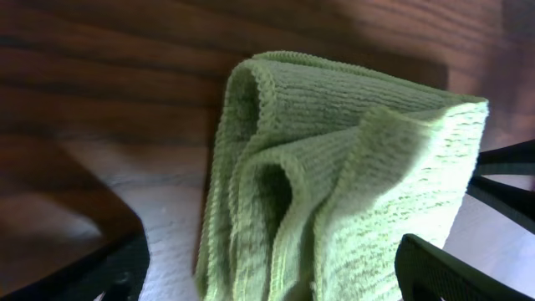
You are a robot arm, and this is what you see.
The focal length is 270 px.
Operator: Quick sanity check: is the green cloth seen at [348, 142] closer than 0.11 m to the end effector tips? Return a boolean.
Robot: true
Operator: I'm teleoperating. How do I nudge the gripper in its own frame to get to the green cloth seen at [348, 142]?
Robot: 0.025 m right, 0.037 m up and 0.006 m forward
